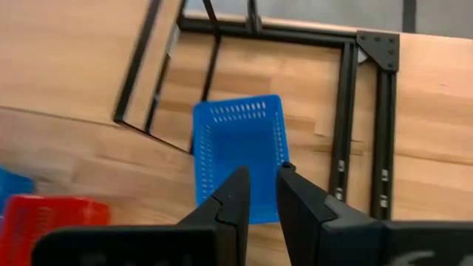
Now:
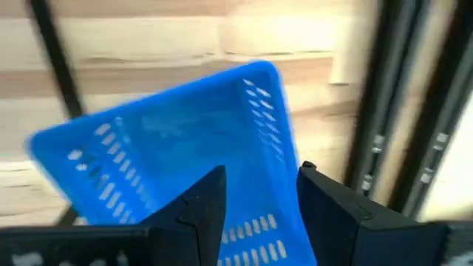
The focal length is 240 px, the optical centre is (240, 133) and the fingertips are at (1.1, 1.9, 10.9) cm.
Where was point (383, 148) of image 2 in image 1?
[345, 170]
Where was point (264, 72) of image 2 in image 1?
[276, 97]
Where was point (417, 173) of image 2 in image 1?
[376, 198]
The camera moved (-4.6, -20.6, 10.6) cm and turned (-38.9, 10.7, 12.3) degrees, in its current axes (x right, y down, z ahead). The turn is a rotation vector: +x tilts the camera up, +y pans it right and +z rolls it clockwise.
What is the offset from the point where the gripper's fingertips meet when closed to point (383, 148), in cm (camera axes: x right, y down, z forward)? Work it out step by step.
Same point in image 1: (345, 170)
Lens distortion: small
Without the rotation = (345, 170) rotated by (38.9, -10.7, -12.3) degrees = (293, -25)
Disparity in y = -25 − 148 = -173 px
Pixels from centre = -25 − 133 = -158 px
Depth = (focal length × move down − pixels from centre × move ahead) / disparity = (240 × (-20.6) − (-158) × 10.6) / (-173) = (-4944 − (-1674.8)) / (-173) = -3269.2 / (-173) = 18.9 cm
Right of the camera = (x − centre x) × depth / focal length = (383 − 240) × 18.9 / 240 = 11.3 cm
Down from the camera = (y − centre y) × depth / focal length = (148 − 133) × 18.9 / 240 = 1.2 cm
From the fingertips = (right, down, depth) − fingertips = (11.3, 1.2, 18.9) − (1.1, 1.9, 10.9) = (10.2, -0.7, 8.0) cm
Between the fingers? no
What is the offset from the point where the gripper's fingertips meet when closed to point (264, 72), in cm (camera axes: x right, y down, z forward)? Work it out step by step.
Same point in image 1: (276, 97)
Lens distortion: small
Without the rotation = (276, 97) rotated by (38.9, -10.7, -12.3) degrees = (199, -132)
Disparity in y = -132 − 72 = -204 px
Pixels from centre = -132 − 133 = -265 px
Depth = (focal length × move down − pixels from centre × move ahead) / disparity = (240 × (-20.6) − (-265) × 10.6) / (-204) = (-4944 − (-2809)) / (-204) = -2135 / (-204) = 10.5 cm
Right of the camera = (x − centre x) × depth / focal length = (264 − 240) × 10.5 / 240 = 1.1 cm
Down from the camera = (y − centre y) × depth / focal length = (72 − 133) × 10.5 / 240 = -2.7 cm
From the fingertips = (right, down, depth) − fingertips = (1.1, -2.7, 10.5) − (1.1, 1.9, 10.9) = (0.0, -4.6, -0.4) cm
Between the fingers? no
